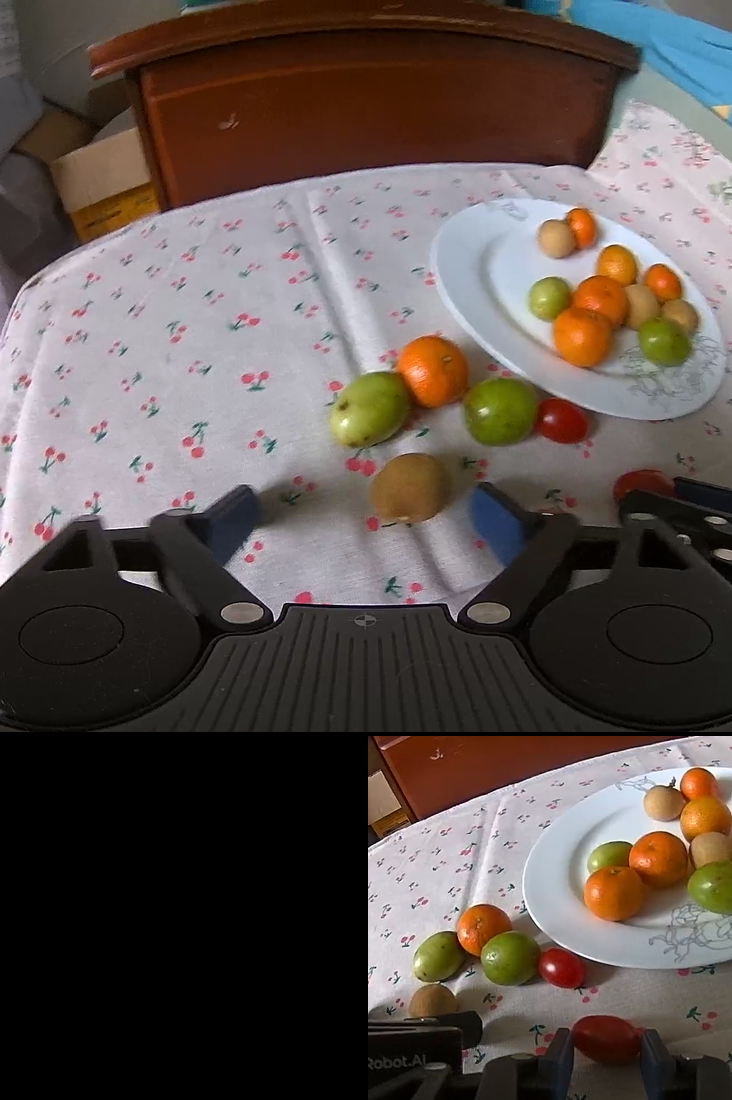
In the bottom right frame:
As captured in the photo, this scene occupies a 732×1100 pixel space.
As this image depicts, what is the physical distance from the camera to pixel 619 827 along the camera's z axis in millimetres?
286

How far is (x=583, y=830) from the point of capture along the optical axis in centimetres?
29.3

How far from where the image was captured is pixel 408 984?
0.840 feet

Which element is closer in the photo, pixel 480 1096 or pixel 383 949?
pixel 480 1096

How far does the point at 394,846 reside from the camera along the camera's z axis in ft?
1.411

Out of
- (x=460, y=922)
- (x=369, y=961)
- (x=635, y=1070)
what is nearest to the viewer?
(x=635, y=1070)

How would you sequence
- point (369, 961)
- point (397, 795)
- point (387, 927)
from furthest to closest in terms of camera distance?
point (397, 795)
point (387, 927)
point (369, 961)

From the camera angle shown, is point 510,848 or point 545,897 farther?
point 510,848

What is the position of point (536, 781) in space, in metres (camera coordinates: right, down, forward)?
(-0.017, -0.144, 0.407)

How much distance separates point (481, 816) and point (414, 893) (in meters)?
0.109

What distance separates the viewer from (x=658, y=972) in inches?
7.48

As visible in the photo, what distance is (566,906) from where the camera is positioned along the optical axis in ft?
0.769

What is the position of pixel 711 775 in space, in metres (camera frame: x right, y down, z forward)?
(0.112, -0.104, 0.258)

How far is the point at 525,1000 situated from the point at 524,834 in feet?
0.561

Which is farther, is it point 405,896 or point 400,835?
point 400,835

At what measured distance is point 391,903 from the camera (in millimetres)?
345

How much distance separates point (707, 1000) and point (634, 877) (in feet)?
0.248

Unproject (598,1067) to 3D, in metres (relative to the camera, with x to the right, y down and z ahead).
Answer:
(0.020, 0.065, 0.165)

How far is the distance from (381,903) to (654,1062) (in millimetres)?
318

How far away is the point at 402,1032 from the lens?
0.130 metres

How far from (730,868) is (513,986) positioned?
13.1 centimetres

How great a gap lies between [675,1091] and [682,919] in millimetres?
131

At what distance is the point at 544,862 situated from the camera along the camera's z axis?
0.273 m
